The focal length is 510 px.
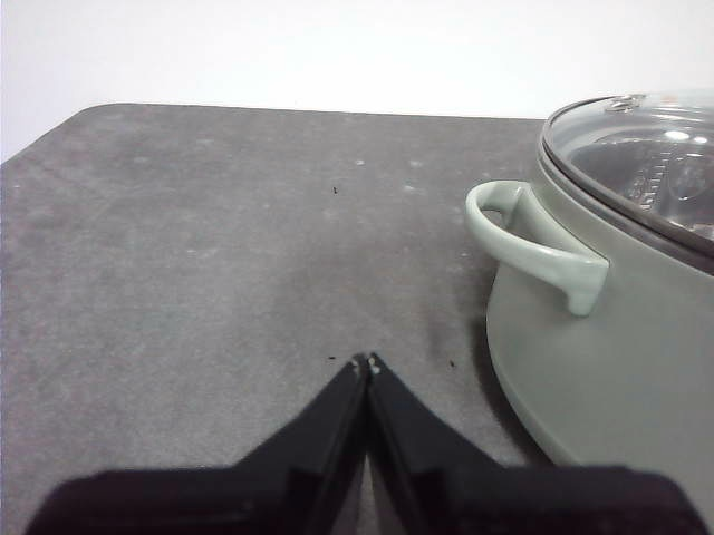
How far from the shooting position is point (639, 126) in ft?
0.98

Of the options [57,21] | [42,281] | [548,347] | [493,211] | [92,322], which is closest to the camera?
[548,347]

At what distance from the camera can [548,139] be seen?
0.24 meters

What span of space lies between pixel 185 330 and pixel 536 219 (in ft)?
0.74

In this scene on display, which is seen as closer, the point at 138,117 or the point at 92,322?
the point at 92,322

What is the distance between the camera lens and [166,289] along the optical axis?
36.1cm

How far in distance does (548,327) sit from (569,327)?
0.01 metres

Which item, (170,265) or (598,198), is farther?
(170,265)

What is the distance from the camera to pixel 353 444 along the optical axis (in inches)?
4.10

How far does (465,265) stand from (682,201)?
0.500 ft

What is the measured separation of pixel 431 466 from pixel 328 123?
0.68 m

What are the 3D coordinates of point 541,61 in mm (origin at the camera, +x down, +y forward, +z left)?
(-304, 747, -258)

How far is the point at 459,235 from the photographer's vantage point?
451 mm

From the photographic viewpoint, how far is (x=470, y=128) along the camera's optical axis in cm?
71.8

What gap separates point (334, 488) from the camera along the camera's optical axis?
0.09 m

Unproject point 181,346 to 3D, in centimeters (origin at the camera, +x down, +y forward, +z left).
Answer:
(4.8, 31.4, 11.4)

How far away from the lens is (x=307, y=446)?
84 millimetres
